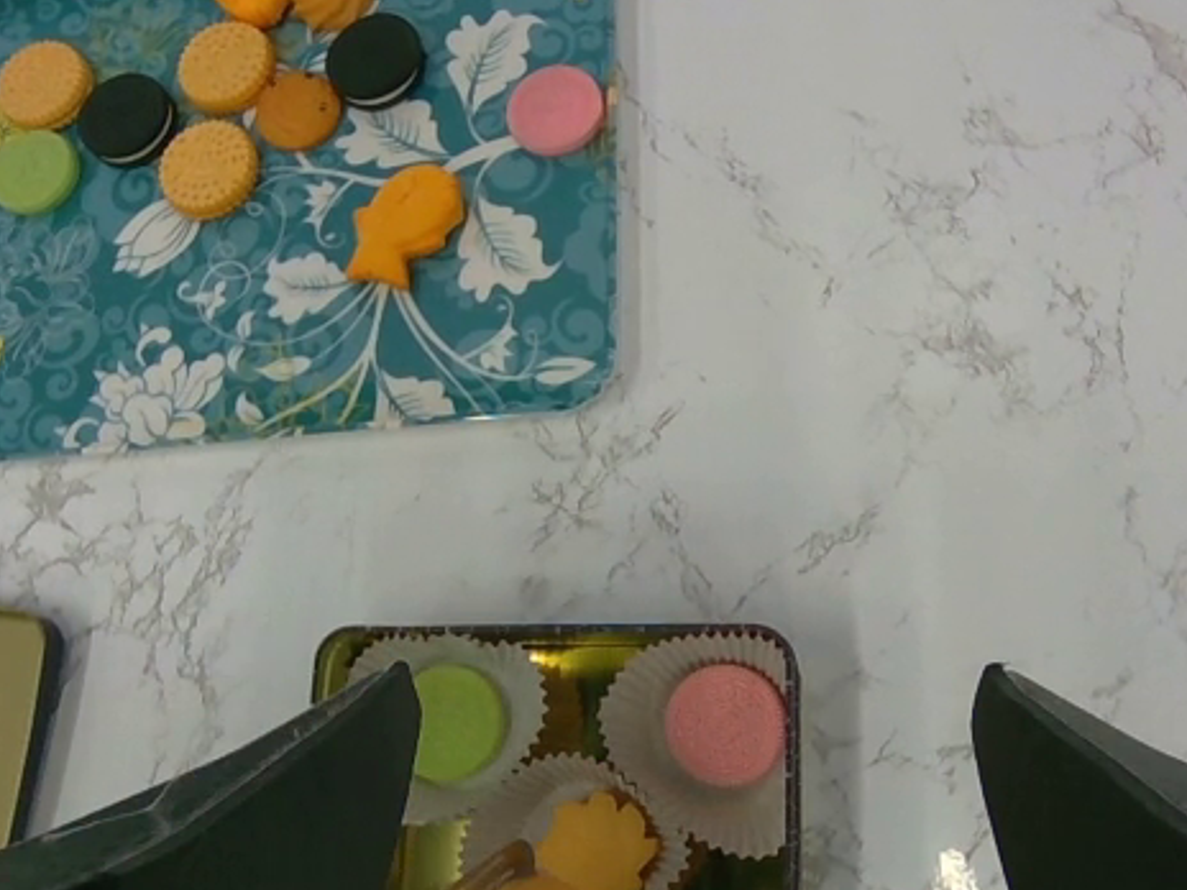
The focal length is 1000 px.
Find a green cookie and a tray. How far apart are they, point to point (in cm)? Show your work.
Green cookie: at (464, 709), depth ≈ 38.2 cm
Tray: at (101, 326), depth ≈ 46.1 cm
Gap across the image ≈ 25.1 cm
Depth gap = 46.1 - 38.2 = 7.9 cm
Distance = sqrt(gap across the image^2 + depth gap^2) = sqrt(25.1^2 + 7.9^2) = 26.3 cm
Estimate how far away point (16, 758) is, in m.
0.415
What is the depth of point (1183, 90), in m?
0.416
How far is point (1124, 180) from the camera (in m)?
0.411
